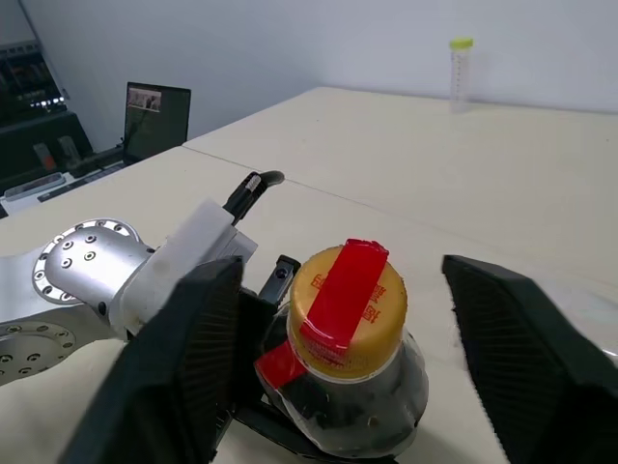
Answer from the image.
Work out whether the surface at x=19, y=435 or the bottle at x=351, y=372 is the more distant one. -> surface at x=19, y=435
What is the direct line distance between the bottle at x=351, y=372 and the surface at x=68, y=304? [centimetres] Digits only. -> 14.9
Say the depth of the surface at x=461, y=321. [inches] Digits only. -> 3.7
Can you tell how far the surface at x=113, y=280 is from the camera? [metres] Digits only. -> 0.171
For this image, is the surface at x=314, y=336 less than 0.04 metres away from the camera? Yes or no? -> No
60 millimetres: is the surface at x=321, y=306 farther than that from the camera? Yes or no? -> Yes
